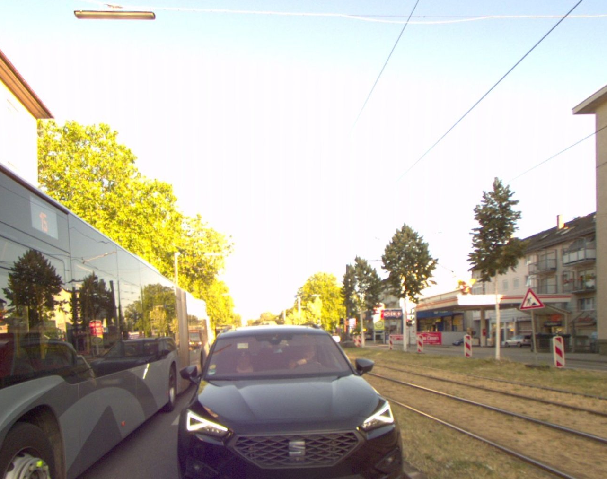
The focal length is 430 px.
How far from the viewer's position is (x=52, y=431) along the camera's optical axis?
3.02 meters

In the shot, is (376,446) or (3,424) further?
(376,446)

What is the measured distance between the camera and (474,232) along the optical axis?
63.3 ft

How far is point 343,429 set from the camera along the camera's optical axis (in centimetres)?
308

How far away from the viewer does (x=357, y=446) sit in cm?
292

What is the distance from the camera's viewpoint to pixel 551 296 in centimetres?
4693

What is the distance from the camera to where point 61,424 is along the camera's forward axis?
3143 millimetres

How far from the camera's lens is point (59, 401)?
10.7ft

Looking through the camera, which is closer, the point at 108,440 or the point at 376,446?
the point at 376,446

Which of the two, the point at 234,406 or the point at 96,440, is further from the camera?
the point at 96,440

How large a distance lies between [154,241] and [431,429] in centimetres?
3126

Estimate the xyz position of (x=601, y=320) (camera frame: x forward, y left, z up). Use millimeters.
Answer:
(26849, -16674, -4971)

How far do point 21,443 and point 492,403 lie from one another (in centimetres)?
967

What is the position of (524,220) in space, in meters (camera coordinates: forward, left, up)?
(18.66, -8.30, 0.47)

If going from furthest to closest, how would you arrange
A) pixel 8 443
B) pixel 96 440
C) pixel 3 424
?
1. pixel 96 440
2. pixel 8 443
3. pixel 3 424

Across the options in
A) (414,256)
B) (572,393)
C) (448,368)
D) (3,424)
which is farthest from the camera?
(414,256)

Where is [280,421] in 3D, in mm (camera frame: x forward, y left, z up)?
(3121, 183, -1393)

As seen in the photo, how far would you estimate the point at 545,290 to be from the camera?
56.1m

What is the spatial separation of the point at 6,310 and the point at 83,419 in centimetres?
414

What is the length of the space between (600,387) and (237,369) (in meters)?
11.9

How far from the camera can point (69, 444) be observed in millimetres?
3284

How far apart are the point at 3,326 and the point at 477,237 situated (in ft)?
58.0

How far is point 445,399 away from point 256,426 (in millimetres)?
8202
